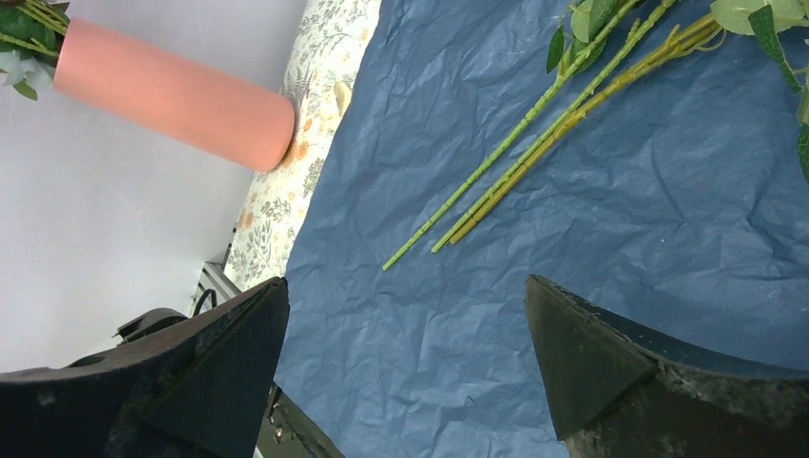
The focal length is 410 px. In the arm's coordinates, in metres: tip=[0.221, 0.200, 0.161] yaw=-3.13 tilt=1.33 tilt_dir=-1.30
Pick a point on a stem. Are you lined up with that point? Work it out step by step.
Stem: pixel (632, 38)
Spot straight below the gripper: (589, 321)
Offset right in the image ≈ 0.059 m
Offset up in the image ≈ 0.163 m
Image right, in the arm's axes = (cos(yaw), sin(yaw)) = (cos(-3.13), sin(-3.13)) = (-1.000, -0.012)
Image up, in the arm's axes = (-sin(yaw), cos(yaw)) = (0.012, -1.000)
Move = offset right * image right + offset up * image up = 0.059 * (-1.000, -0.012) + 0.163 * (0.012, -1.000) = (-0.057, -0.164) m
Goal = tip + move = (0.221, 0.200) + (-0.057, -0.164) = (0.164, 0.036) m
Distance to move = sqrt((-0.057)^2 + (-0.164)^2) = 0.174 m
Lined up (within 0.02 m)? 0.174 >= 0.02, so no
